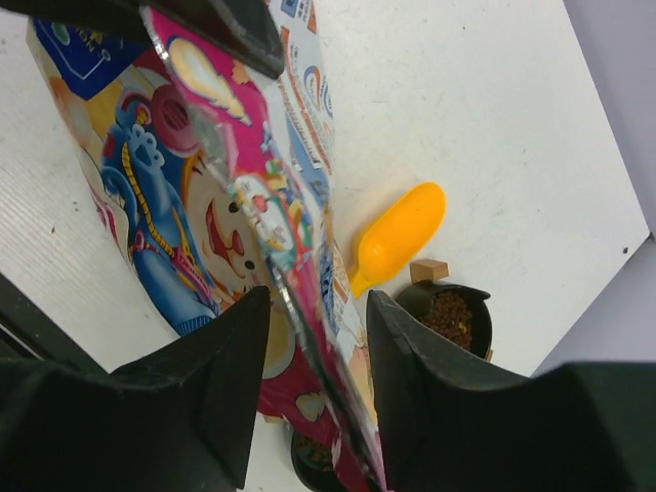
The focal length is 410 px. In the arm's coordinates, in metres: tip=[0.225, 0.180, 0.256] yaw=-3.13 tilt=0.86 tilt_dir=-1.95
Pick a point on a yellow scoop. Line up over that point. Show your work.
Yellow scoop: at (402, 235)
Where the gripper would land: (213, 240)
Offset right in the image ≈ 0.185 m
Offset up in the image ≈ 0.003 m
Image right, in the arm's axes = (cos(yaw), sin(yaw)) = (cos(-3.13), sin(-3.13)) = (-1.000, -0.012)
Image up, in the arm's axes = (-sin(yaw), cos(yaw)) = (0.012, -1.000)
Move = offset right × image right + offset up × image up = 0.185 × (-1.000, -0.012) + 0.003 × (0.012, -1.000) = (-0.185, -0.005) m
Target = tip + move = (0.225, 0.180) + (-0.185, -0.005) = (0.040, 0.175) m
Distance to move = √((-0.185)² + (-0.005)²) = 0.185 m
Already lined up (within 0.02 m)? 0.185 ≥ 0.02, so no
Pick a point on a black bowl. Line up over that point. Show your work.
Black bowl: at (484, 326)
Where the gripper would land: (213, 240)
Offset right in the image ≈ 0.300 m
Offset up in the image ≈ -0.106 m
Image right, in the arm's axes = (cos(yaw), sin(yaw)) = (cos(-3.13), sin(-3.13)) = (-1.000, -0.012)
Image up, in the arm's axes = (-sin(yaw), cos(yaw)) = (0.012, -1.000)
Move = offset right × image right + offset up × image up = 0.300 × (-1.000, -0.012) + (-0.106) × (0.012, -1.000) = (-0.301, 0.102) m
Target = tip + move = (0.225, 0.180) + (-0.301, 0.102) = (-0.076, 0.282) m
Distance to move = √((-0.301)² + 0.102²) = 0.318 m
Already lined up (within 0.02 m)? 0.318 ≥ 0.02, so no
